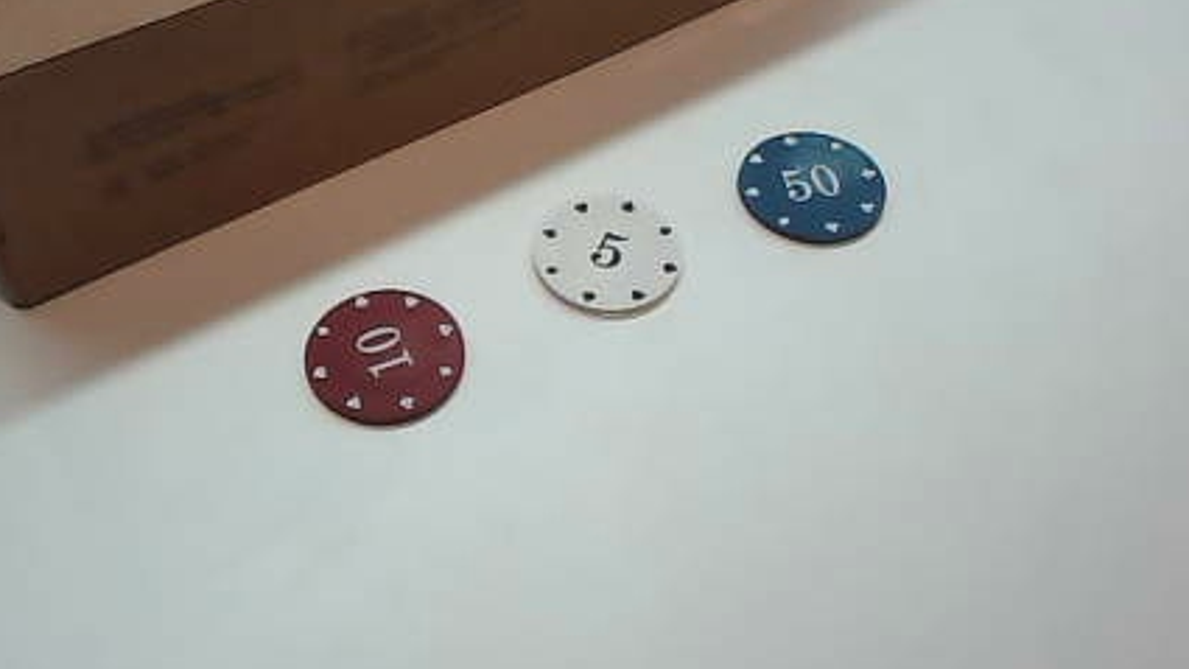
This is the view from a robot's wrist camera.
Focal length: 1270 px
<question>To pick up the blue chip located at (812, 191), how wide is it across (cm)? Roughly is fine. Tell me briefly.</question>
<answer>4 centimeters</answer>
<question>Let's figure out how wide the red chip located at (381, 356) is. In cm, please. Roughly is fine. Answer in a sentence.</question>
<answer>I'd put it at 4 centimeters.</answer>
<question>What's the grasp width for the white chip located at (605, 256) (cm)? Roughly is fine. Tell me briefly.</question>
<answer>Just about 4 centimeters.</answer>
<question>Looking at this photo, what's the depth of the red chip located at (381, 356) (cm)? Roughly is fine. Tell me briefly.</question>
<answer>Roughly 30 centimeters.</answer>
